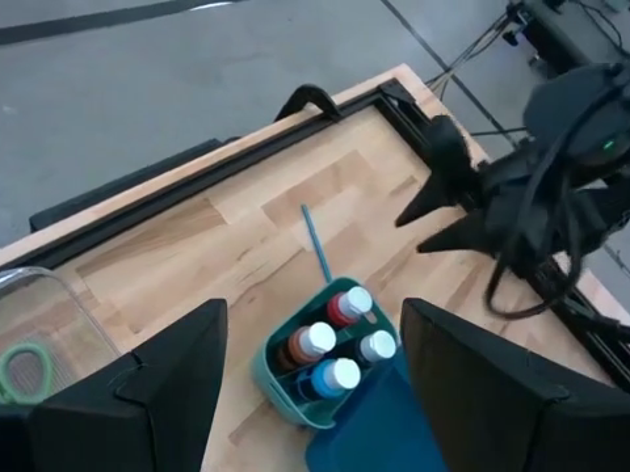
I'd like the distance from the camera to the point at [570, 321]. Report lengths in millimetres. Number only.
740
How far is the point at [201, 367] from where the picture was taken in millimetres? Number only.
79
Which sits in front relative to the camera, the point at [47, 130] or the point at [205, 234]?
point at [205, 234]
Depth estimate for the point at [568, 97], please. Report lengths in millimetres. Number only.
322
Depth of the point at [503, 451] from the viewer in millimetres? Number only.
69
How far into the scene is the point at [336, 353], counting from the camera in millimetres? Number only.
440
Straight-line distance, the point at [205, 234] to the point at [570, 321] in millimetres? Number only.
623
